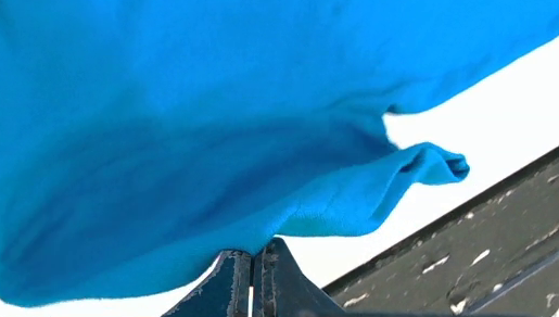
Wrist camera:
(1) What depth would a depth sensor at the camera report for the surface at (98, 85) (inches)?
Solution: 8 inches
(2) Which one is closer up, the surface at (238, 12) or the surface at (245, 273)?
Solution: the surface at (245, 273)
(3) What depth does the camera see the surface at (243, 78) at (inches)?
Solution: 9 inches
